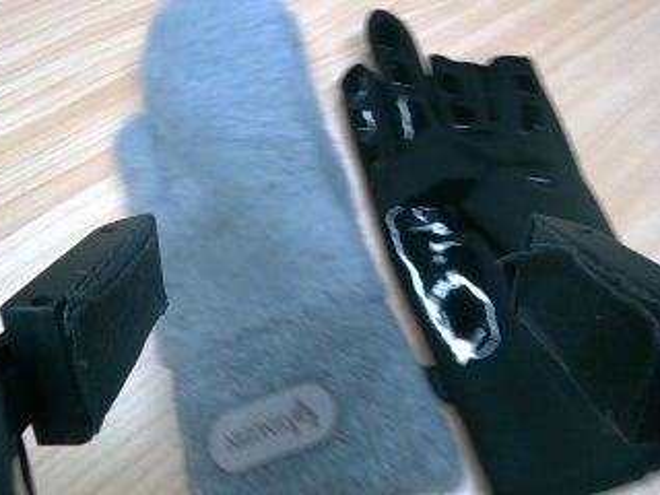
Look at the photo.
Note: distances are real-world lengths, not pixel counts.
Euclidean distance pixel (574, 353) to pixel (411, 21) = 0.214 meters.
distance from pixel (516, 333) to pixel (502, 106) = 0.105 meters.
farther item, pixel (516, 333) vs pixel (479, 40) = Pixel (479, 40).
